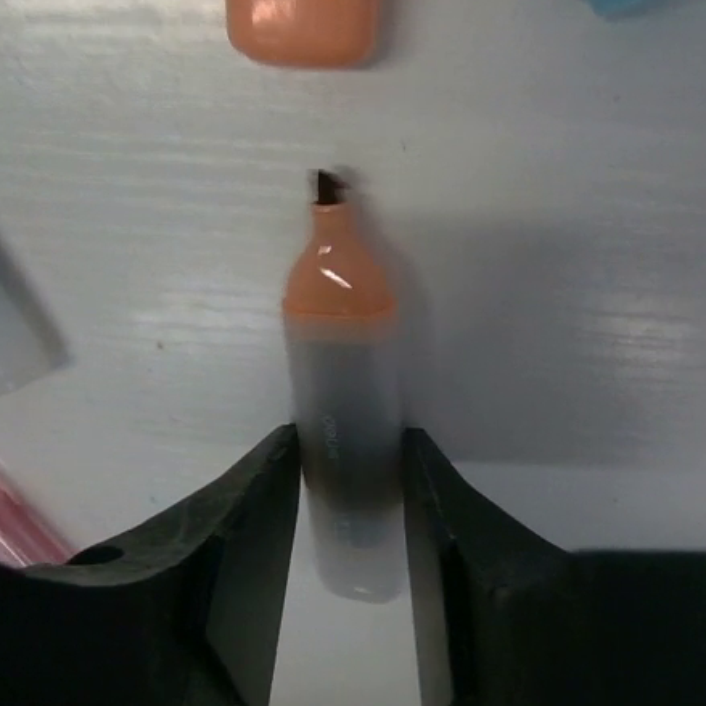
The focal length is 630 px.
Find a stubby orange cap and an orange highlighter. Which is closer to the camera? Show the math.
Stubby orange cap: at (283, 23), depth ≈ 9.6 cm
Orange highlighter: at (340, 303), depth ≈ 12.4 cm
Compare the depths: 9.6 < 12.4
Answer: stubby orange cap
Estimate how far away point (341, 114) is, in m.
0.116
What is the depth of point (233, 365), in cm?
14.2
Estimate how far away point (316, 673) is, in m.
0.190
